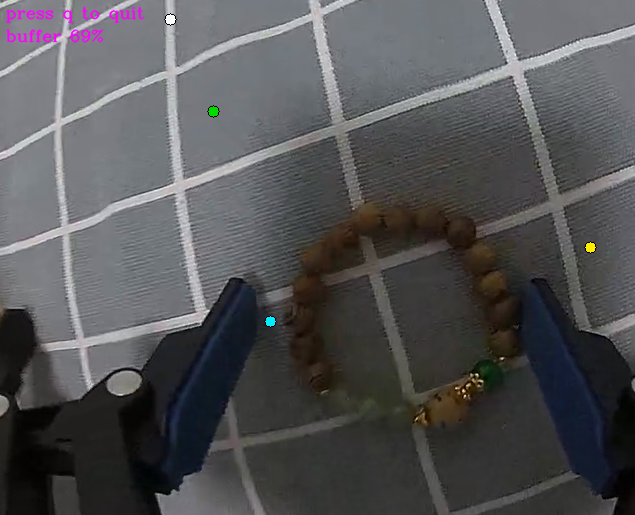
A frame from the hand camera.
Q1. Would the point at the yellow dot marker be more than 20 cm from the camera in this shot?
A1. nope

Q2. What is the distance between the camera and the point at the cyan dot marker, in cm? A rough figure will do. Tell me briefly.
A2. Roughly 13 cm.

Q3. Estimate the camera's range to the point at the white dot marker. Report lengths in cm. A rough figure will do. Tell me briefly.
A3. 14 cm from the camera.

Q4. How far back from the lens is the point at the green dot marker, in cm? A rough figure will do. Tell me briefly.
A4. Roughly 13 cm from the viewpoint.

